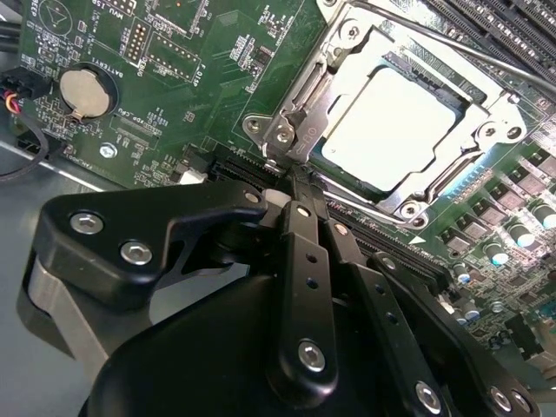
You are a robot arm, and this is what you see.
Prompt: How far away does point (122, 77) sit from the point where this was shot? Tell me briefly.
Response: Approximately 0.140 metres.

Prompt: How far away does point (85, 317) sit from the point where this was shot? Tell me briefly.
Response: Approximately 0.064 metres.

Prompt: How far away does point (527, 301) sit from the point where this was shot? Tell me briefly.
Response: Approximately 0.198 metres.

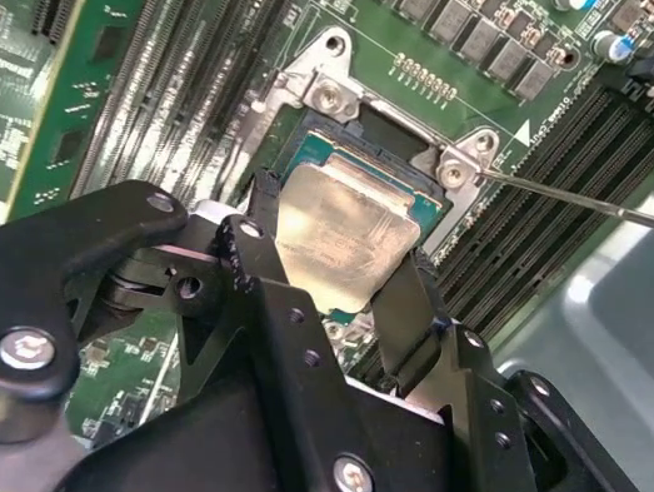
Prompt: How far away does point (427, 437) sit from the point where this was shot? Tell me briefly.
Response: Approximately 0.085 metres.

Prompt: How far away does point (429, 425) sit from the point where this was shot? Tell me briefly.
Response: Approximately 0.089 metres.

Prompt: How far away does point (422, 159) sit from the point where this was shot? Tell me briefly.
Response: Approximately 0.158 metres.

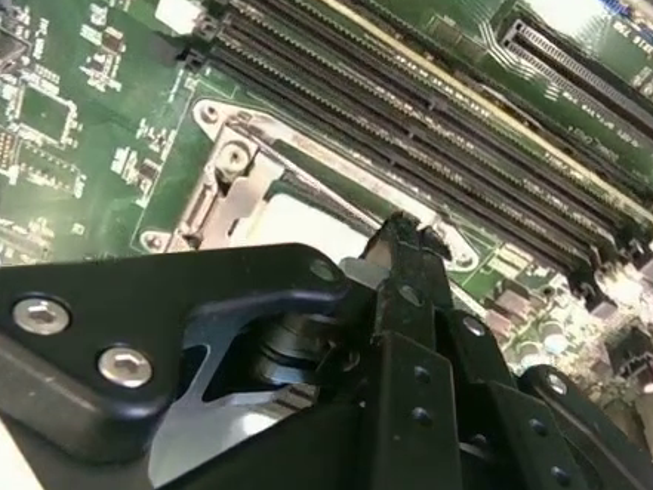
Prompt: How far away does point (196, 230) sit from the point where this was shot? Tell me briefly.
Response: Approximately 0.200 metres.

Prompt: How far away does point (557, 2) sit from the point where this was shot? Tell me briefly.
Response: Approximately 0.149 metres.

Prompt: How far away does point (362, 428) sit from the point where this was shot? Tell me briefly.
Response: Approximately 0.080 metres.

